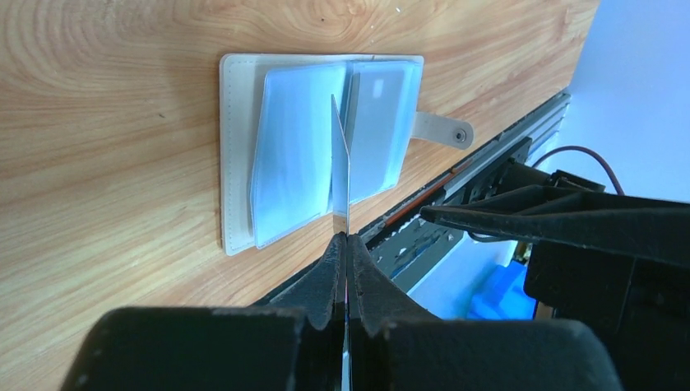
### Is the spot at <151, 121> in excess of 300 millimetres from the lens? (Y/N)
N

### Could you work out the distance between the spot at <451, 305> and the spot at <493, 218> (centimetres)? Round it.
Around 56 centimetres, point to point.

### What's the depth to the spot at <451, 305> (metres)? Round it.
Approximately 0.65 metres.

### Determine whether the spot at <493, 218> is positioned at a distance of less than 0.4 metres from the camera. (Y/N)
Y

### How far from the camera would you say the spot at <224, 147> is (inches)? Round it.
Close to 6 inches.

